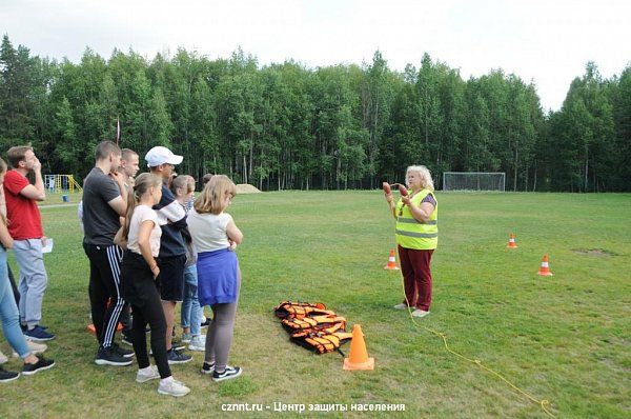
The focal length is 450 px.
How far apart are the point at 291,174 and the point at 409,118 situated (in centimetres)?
1772

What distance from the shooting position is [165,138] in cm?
5491

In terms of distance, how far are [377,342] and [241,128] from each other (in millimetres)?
55201

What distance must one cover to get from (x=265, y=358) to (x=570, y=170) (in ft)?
199

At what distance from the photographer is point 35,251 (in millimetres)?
5461

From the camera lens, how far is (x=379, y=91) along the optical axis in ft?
206

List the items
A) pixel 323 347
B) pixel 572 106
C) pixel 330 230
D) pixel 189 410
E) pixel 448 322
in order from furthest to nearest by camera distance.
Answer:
pixel 572 106 → pixel 330 230 → pixel 448 322 → pixel 323 347 → pixel 189 410

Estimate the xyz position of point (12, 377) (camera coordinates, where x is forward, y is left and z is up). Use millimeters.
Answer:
(4395, 2937, -1624)

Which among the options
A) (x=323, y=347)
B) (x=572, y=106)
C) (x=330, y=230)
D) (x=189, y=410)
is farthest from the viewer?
(x=572, y=106)

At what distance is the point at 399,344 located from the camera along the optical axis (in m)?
5.35

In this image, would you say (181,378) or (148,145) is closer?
(181,378)

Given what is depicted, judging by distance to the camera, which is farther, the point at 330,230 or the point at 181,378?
the point at 330,230

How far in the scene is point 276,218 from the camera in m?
19.8

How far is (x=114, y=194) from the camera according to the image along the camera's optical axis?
471cm

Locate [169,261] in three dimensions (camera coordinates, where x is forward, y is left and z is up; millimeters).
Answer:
(4684, 1503, -537)

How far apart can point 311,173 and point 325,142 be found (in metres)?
4.63

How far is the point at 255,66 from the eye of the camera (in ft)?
226

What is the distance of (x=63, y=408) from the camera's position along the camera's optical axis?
3.86 meters

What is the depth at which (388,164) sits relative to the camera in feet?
208

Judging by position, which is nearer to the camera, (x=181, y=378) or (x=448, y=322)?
(x=181, y=378)

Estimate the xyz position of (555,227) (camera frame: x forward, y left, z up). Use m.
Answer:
(16.16, -8.55, -0.65)

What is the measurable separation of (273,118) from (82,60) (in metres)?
29.0

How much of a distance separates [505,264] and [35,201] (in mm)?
8806
